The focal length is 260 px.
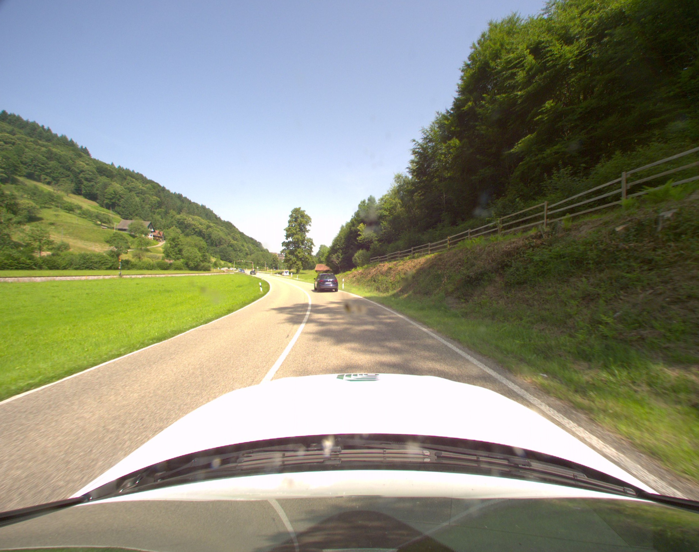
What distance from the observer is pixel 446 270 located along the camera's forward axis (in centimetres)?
1387

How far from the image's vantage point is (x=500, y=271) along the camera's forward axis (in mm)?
9813

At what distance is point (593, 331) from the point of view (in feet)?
15.6

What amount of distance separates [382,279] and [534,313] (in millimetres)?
17922

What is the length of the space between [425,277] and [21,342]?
64.4 feet

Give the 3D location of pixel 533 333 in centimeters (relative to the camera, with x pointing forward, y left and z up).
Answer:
(554, -379, -122)

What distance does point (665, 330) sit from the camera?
388 cm

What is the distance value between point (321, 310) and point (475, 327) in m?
6.57

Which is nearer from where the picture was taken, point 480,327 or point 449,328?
point 480,327

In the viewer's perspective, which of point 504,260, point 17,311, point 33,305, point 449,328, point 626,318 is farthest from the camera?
point 33,305

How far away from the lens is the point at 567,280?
6565 mm

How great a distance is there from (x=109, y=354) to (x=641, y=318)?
980cm

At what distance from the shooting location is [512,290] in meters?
8.35

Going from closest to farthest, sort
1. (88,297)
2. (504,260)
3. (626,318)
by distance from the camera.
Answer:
(626,318) → (504,260) → (88,297)

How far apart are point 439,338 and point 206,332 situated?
6221 millimetres

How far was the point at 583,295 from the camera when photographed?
5738mm

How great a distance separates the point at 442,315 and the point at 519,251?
361 cm

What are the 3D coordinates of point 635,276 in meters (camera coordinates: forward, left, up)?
(4.94, -5.31, -0.04)

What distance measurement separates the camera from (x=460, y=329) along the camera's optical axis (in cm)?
642

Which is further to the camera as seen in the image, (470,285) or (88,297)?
(88,297)

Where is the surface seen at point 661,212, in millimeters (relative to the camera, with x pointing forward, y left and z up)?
(5148, -6039, 1198)

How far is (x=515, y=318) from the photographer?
6.95m

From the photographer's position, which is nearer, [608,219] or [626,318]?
[626,318]
